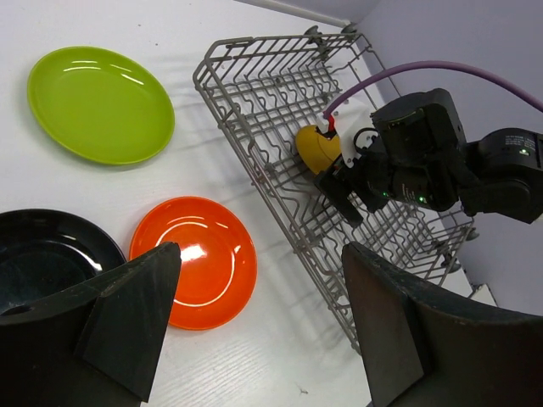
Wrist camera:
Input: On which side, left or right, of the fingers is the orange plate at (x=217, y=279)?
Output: left
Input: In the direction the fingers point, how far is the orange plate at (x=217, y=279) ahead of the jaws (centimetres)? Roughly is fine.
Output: about 10 cm
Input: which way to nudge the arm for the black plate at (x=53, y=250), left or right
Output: left
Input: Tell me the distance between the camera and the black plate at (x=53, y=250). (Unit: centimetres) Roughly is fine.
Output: about 30 cm
